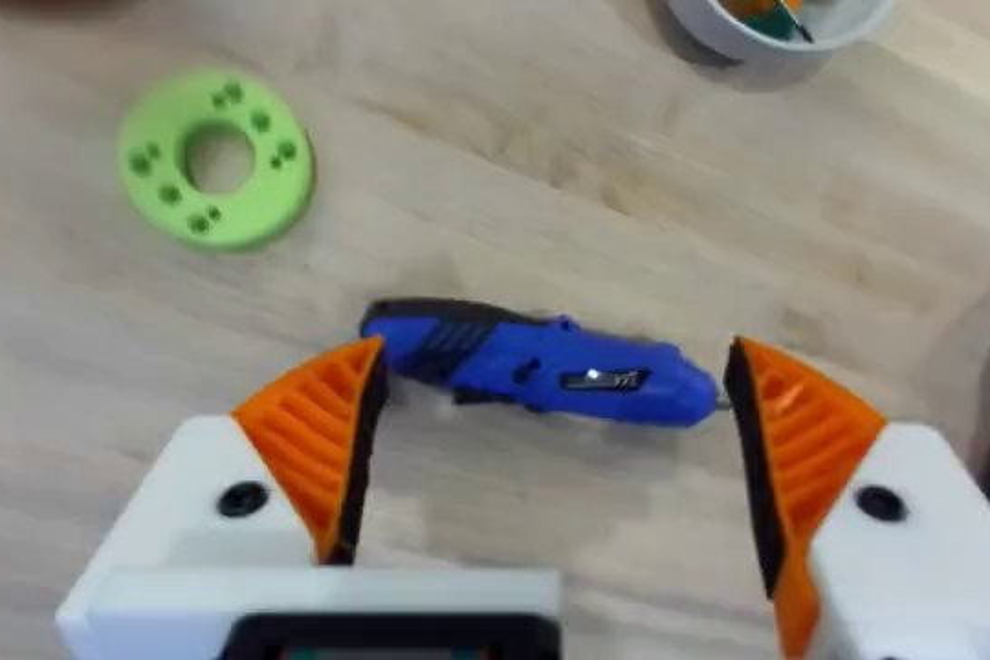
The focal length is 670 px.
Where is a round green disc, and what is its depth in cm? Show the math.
Pixel: (211, 99)
Edges: (216, 72), (216, 248)
Span in pixels = 248 - 72 = 176 px
True span ≈ 8.9 cm
Distance = focal length · true span / span in pixels = 670 · 8.9 / 176 = 33.9 cm
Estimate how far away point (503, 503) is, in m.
0.389
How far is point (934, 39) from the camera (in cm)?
48.6
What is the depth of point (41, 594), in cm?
33.3
